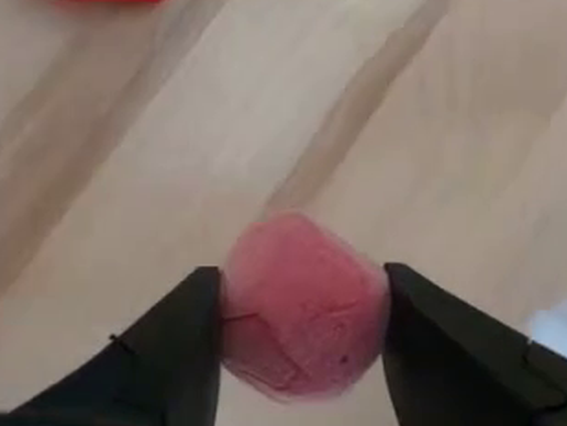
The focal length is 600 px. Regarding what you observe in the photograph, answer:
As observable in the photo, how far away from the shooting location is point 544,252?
0.183 m

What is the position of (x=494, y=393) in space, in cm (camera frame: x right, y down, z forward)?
(2.3, 1.9, 6.7)

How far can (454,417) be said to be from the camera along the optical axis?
76 mm

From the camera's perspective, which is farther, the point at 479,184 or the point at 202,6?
the point at 479,184

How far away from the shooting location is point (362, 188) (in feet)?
0.517

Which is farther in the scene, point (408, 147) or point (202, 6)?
point (408, 147)

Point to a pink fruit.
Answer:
[303,329]

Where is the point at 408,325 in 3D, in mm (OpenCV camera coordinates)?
(18, 17, 90)

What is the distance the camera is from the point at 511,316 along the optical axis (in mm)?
182

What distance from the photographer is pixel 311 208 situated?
0.502 feet

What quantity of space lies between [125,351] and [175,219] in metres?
0.072

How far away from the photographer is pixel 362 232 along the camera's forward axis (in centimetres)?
16.0

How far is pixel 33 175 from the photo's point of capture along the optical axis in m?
0.127

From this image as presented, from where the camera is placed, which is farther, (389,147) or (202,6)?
(389,147)

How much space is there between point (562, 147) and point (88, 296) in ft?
0.461

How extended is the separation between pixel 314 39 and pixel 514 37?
0.061m

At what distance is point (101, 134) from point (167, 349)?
0.074 m

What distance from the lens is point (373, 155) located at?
6.20 inches
